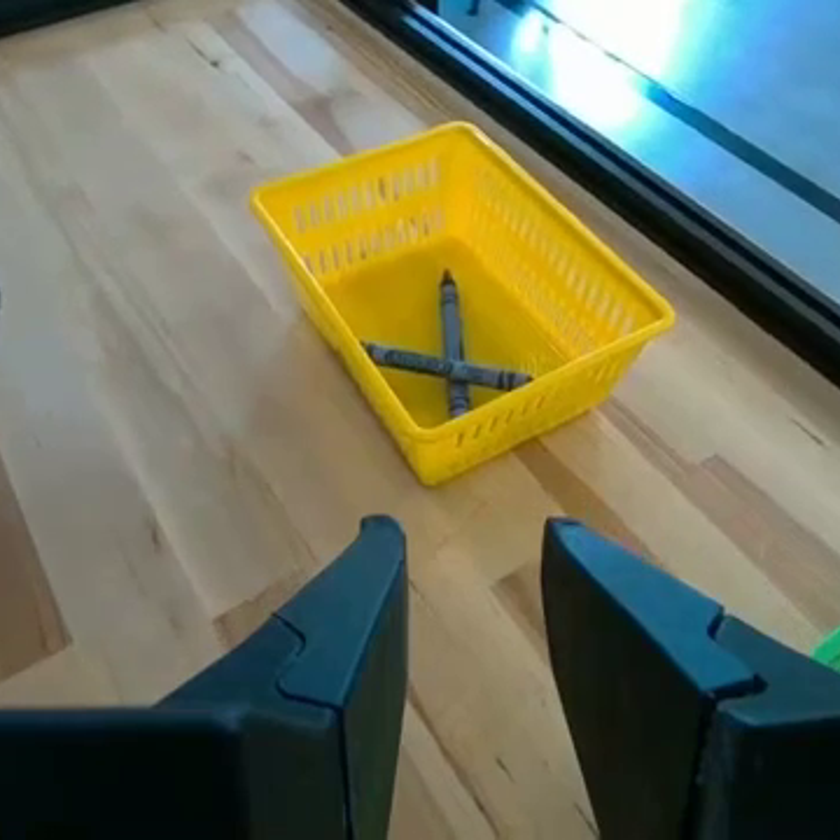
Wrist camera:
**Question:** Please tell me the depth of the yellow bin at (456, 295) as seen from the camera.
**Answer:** Approximately 359 millimeters.

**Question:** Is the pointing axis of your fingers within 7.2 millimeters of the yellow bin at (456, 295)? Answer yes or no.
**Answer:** No.

